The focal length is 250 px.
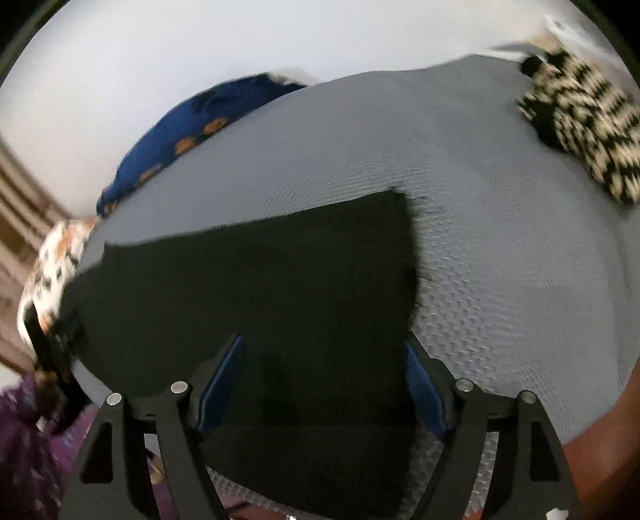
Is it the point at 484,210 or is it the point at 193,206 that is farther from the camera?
the point at 193,206

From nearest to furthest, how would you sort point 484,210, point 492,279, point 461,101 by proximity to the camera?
point 492,279 → point 484,210 → point 461,101

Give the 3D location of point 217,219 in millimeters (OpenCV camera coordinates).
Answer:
(-106, -53, 237)

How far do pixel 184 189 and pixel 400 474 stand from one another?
0.43 metres

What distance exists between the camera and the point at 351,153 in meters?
0.21

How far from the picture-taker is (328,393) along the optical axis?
0.392 ft

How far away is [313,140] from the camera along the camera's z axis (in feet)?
0.82

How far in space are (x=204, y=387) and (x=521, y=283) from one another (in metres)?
0.16

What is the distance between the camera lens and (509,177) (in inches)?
5.71

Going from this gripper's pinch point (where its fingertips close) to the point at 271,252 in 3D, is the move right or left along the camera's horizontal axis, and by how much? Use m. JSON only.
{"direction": "left", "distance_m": 0.036}

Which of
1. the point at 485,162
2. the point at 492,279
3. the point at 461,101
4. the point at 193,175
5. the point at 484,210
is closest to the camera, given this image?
the point at 492,279

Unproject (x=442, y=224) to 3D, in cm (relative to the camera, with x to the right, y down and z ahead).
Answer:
(7.7, -2.9, 13.8)

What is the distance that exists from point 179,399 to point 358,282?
11.4cm

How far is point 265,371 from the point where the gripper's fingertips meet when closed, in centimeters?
4.0

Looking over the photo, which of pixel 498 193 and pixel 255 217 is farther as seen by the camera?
pixel 255 217

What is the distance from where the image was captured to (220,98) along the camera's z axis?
1.284ft

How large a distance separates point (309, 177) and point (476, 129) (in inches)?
7.22

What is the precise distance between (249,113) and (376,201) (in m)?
0.42

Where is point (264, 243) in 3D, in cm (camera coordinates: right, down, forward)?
(-4.1, -2.0, 18.4)

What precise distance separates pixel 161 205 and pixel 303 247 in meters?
0.33

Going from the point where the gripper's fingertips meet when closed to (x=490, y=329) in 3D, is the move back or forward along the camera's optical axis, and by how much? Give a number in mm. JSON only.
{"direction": "back", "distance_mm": 32}

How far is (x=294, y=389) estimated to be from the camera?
0.412ft

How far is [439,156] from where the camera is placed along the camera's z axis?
0.17 metres

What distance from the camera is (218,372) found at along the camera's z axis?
82 mm

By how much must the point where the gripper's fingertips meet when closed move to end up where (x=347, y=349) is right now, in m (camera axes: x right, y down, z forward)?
(0.014, 0.006, -0.001)

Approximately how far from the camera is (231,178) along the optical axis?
280mm
